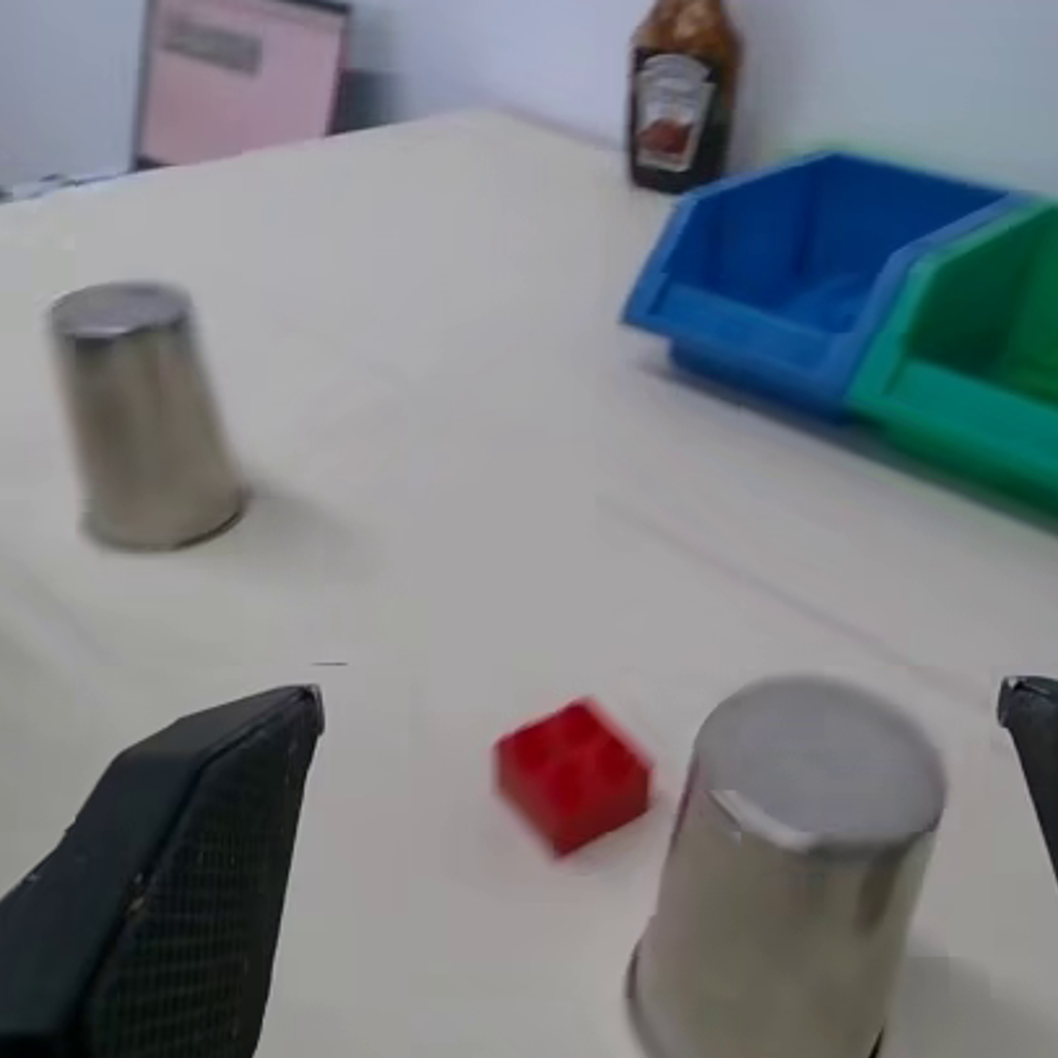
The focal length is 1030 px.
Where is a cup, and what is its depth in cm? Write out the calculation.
Position in the image: (781, 885)
Endpoints: (665, 864), (908, 930)
Size in pixels = √((908 − 665)² + (930 − 864)²) = 252 px
True size ≈ 4.9 cm
Distance from the camera = focal length × true size / size in pixels = 1030 × 4.9 / 252 = 20.0 cm
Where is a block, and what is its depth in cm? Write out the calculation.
Position in the image: (575, 770)
Endpoints: (513, 807), (633, 745)
Size in pixels = √((633 − 513)² + (807 − 745)²) = 135 px
True size ≈ 3.6 cm
Distance from the camera = focal length × true size / size in pixels = 1030 × 3.6 / 135 = 27.5 cm
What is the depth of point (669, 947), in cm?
21.8
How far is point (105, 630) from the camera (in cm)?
33.2
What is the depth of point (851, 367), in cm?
43.8
